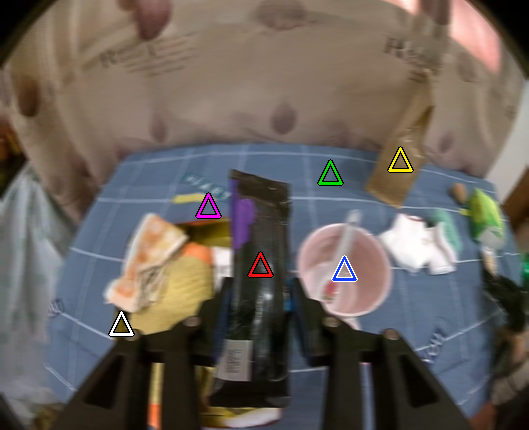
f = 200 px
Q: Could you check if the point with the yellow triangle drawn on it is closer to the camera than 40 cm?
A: Yes.
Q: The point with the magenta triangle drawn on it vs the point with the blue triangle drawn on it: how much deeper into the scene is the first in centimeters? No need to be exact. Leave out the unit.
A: 11
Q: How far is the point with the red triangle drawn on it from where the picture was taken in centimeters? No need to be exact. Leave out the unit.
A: 11
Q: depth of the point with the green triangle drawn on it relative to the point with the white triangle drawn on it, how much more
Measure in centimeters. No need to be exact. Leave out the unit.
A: 18
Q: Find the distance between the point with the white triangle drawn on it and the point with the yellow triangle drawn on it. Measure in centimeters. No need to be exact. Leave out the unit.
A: 43
